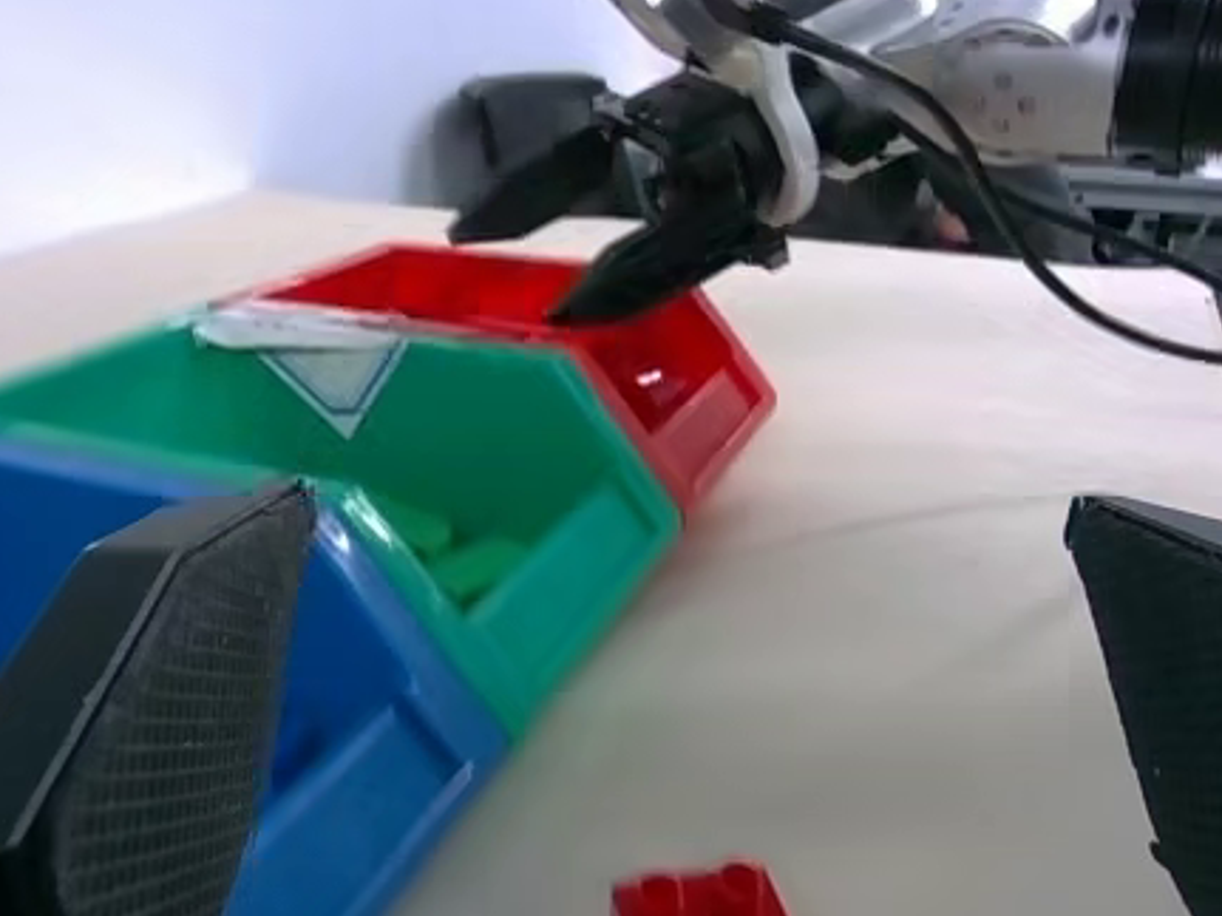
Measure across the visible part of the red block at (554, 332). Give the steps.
Real size ≈ 16.1 cm
Edges: (388, 247), (748, 432)
Apparent size = √((748 − 388)² + (432 − 247)²) = 405 px
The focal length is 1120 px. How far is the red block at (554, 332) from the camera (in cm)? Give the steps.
Depth = focal length × real size ÷ apparent size = 1120 × 16.1 ÷ 405 = 44.5 cm
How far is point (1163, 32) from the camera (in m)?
0.36
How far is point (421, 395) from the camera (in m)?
0.36
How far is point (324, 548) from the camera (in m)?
0.23
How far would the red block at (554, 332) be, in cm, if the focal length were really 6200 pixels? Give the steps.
Depth = focal length × real size ÷ apparent size = 6200 × 16.1 ÷ 405 = 246.5 cm
